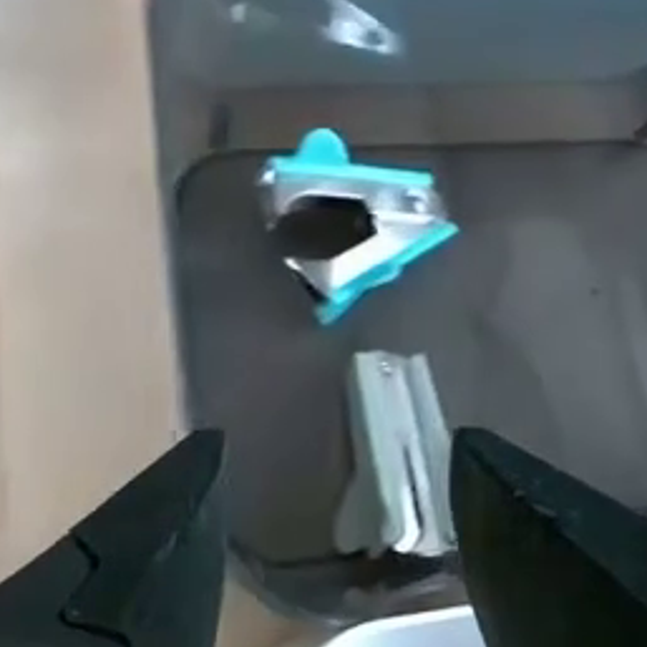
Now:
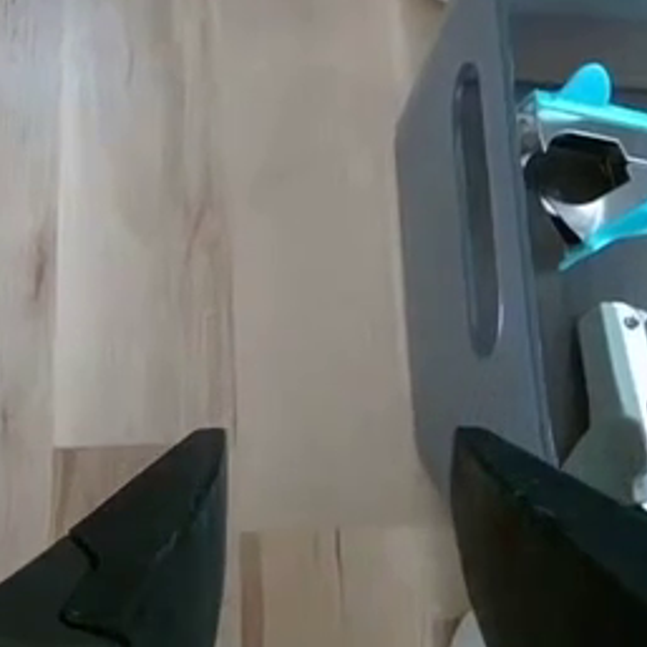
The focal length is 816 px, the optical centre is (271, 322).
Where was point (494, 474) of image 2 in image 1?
on the gripper
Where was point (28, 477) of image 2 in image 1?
out of view
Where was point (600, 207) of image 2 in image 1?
[343, 262]
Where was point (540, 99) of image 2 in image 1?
[277, 165]
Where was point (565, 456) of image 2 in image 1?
[339, 504]
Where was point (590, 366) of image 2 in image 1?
[352, 416]
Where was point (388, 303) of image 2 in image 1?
[159, 373]
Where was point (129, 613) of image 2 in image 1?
on the gripper
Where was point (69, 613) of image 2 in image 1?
on the gripper
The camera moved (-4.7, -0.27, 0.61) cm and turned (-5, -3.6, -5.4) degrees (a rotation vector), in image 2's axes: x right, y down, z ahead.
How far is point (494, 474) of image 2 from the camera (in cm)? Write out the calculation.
Match in image 1: it moves with the camera, so can't triangulate
Depth by eye: about 8.9 cm
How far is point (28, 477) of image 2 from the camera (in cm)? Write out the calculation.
Match in image 1: out of view, so can't triangulate
Depth by eye: about 19.1 cm
